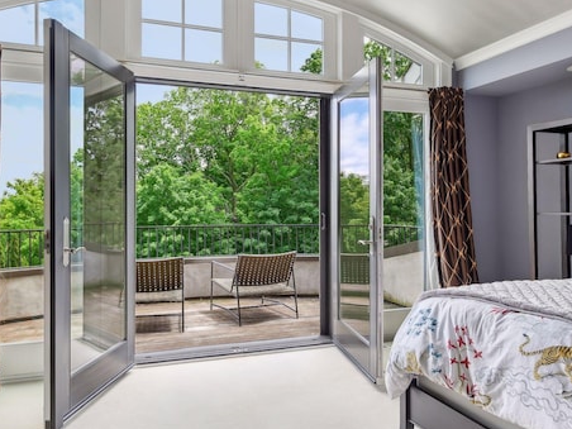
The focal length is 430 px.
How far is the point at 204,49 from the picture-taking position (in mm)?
3339

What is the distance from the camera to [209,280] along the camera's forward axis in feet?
19.0

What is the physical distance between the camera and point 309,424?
2.37 meters

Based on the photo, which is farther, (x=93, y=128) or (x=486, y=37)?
(x=486, y=37)

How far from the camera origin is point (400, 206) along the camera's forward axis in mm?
4349

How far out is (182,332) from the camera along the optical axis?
416cm

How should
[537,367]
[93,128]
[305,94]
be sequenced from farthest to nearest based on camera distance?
[305,94]
[93,128]
[537,367]

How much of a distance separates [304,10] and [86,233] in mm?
2549

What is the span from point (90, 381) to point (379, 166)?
7.32ft

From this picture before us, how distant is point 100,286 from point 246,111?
236 inches

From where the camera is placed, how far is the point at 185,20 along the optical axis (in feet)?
10.7

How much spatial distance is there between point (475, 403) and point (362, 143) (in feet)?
6.22

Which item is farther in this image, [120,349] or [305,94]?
[305,94]

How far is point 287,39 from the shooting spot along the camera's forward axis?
11.8 feet

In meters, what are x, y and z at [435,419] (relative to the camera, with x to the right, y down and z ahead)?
(0.64, 0.89, 1.97)

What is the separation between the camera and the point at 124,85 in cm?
294

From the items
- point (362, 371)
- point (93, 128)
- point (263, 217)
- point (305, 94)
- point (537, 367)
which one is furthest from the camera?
point (263, 217)

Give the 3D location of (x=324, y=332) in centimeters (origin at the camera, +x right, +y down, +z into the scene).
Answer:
(33, 104, 392)

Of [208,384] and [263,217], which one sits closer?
[208,384]

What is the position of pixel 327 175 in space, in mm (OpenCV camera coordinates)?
(346, -342, 3810)

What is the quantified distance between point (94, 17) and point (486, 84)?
3231 mm

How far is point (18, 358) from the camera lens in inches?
110

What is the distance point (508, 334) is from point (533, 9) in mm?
2669
